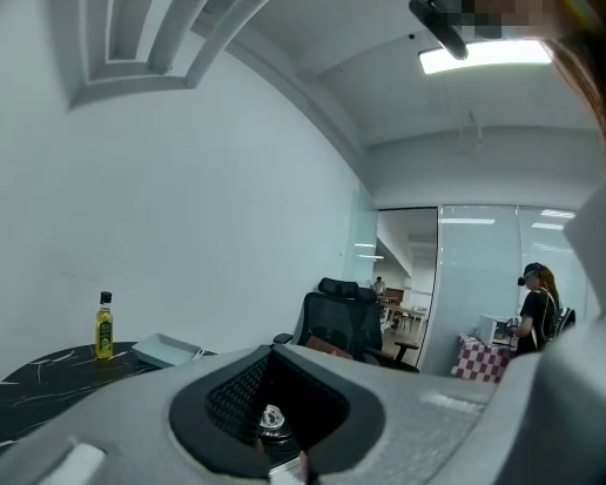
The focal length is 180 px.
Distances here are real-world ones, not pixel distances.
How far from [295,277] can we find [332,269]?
1.935ft

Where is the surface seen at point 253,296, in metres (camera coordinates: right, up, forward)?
(-0.316, -0.347, 1.070)

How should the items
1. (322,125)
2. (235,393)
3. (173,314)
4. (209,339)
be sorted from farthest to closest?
(322,125)
(209,339)
(173,314)
(235,393)

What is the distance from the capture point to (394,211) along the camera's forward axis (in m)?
3.22

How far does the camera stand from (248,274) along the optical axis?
3.427ft

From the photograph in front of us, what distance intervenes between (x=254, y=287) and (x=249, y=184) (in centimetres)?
65.1

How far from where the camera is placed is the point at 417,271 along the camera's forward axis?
4207 millimetres

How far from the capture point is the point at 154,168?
63.1 cm

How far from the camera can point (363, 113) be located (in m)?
2.41

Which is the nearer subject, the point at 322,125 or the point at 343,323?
the point at 343,323

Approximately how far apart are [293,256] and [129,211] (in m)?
1.08

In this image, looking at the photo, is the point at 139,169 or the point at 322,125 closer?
the point at 139,169

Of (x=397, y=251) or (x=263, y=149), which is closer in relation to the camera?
(x=263, y=149)

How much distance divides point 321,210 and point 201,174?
1.09m

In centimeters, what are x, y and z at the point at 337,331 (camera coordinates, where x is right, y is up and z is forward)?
(29.6, -71.3, 133.5)

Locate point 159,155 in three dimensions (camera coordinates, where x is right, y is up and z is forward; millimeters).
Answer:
(-665, 439, 643)

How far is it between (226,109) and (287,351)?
4.245 feet

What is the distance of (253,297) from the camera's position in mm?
1070

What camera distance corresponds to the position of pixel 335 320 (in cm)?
140.3

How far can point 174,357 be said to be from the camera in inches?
17.03

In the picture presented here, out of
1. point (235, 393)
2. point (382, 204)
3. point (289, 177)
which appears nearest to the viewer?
point (235, 393)

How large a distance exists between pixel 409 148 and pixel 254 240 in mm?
3082

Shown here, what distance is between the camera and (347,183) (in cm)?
209.2
